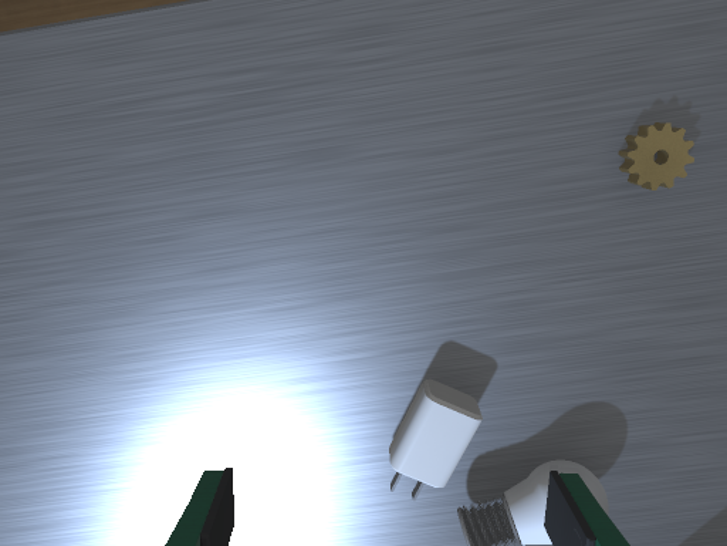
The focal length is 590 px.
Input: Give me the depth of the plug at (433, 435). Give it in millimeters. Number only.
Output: 288
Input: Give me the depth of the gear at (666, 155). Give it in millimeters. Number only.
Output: 266
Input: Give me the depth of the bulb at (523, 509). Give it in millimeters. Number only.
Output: 290
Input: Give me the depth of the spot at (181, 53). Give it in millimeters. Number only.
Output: 268
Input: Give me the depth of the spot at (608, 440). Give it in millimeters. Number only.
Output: 313
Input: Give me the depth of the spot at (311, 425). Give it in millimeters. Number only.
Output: 315
